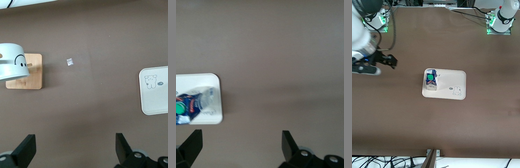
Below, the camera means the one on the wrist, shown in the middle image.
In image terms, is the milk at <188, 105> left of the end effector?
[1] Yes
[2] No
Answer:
1
